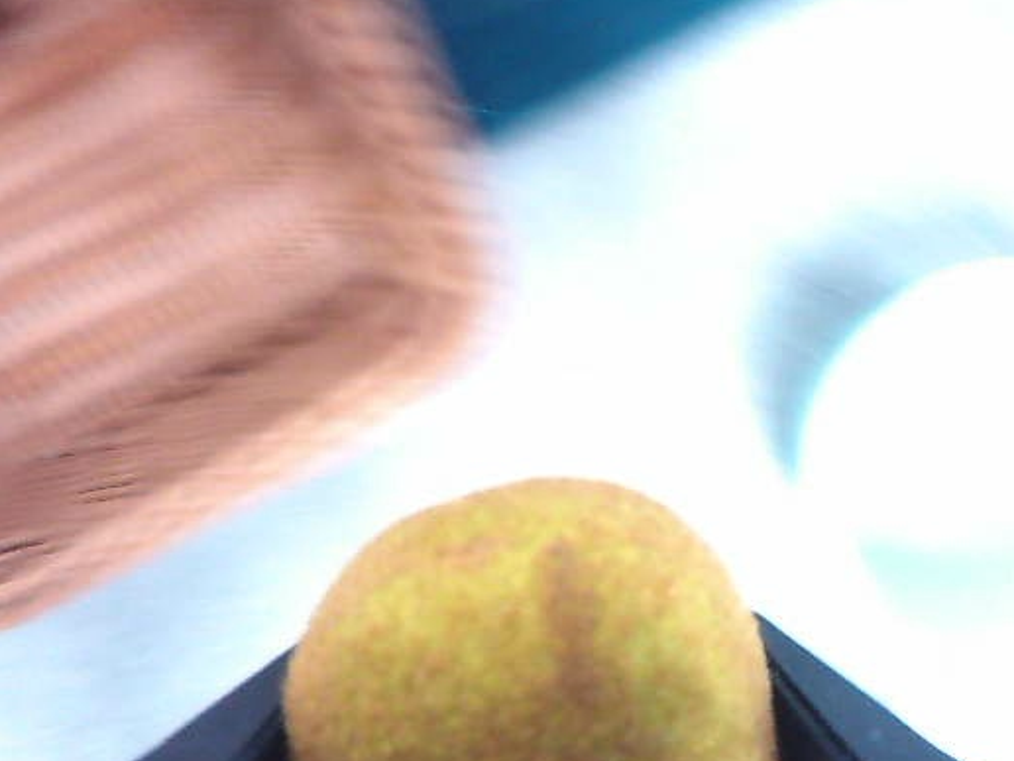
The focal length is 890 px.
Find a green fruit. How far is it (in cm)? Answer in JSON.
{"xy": [527, 691], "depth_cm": 9.0}
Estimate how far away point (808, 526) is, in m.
0.327
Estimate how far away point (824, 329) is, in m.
0.316
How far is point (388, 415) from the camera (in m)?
0.246
